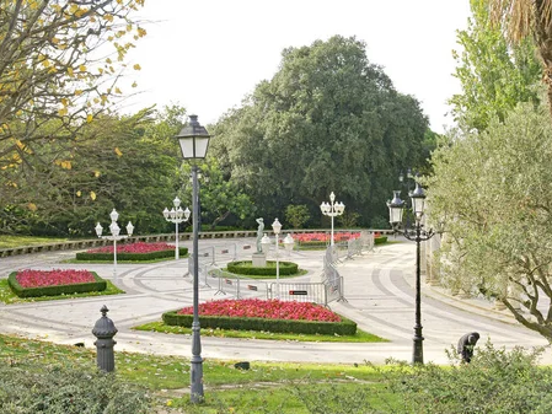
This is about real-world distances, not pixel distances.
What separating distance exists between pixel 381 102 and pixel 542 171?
3889 cm

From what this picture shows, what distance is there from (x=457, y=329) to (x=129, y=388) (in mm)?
14876

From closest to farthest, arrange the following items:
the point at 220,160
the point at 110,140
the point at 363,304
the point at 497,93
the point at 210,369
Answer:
the point at 210,369, the point at 110,140, the point at 363,304, the point at 497,93, the point at 220,160

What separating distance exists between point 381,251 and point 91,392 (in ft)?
120

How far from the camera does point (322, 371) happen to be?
1227 cm

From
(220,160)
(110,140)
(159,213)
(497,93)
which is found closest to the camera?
(110,140)

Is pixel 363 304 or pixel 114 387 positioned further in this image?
pixel 363 304

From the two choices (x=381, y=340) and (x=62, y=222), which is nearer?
(x=381, y=340)

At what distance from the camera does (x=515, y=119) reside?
13.3 metres

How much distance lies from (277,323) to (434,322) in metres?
5.22

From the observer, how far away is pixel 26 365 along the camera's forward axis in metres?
6.75

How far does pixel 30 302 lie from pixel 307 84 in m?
32.7

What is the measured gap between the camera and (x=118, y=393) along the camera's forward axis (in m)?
5.64

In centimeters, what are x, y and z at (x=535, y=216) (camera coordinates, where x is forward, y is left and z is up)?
(1246, -495, -19)

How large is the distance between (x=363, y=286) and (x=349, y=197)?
27387mm

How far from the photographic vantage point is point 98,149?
1295 cm

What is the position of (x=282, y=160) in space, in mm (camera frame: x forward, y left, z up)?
(50234, -472, 3684)

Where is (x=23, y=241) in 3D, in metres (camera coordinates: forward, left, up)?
(43.10, 17.43, -2.38)

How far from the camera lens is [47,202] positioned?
40.3 feet

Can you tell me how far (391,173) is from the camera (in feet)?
170

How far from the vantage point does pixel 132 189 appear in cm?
4190

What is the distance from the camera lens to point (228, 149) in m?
52.8

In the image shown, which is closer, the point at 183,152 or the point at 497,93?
the point at 183,152
